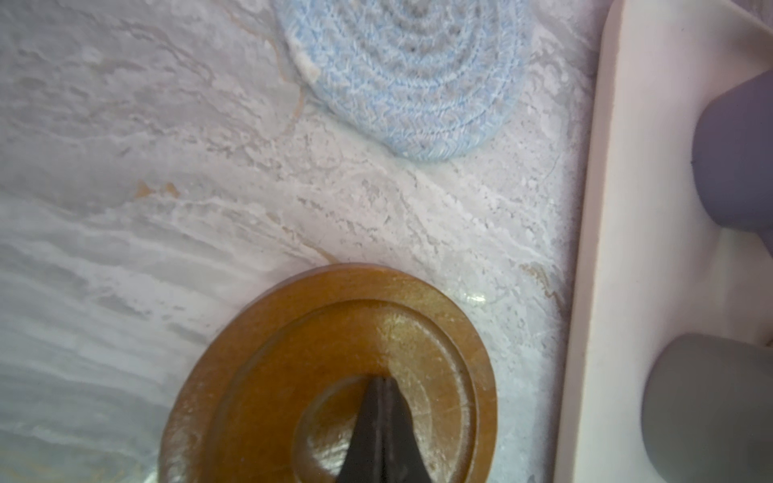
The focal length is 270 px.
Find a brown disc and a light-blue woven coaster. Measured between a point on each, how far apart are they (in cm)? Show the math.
Brown disc: pixel (350, 323), depth ≈ 8.9 cm
Light-blue woven coaster: pixel (414, 67), depth ≈ 10.0 cm
Difference in the image plane ≈ 8.7 cm
Depth difference = 10.0 - 8.9 = 1.1 cm
Distance = sqrt(difference in the image plane^2 + depth difference^2) = sqrt(8.7^2 + 1.1^2) = 8.8 cm
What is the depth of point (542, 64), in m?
0.12
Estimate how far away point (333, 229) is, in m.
0.10
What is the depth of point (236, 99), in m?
0.09
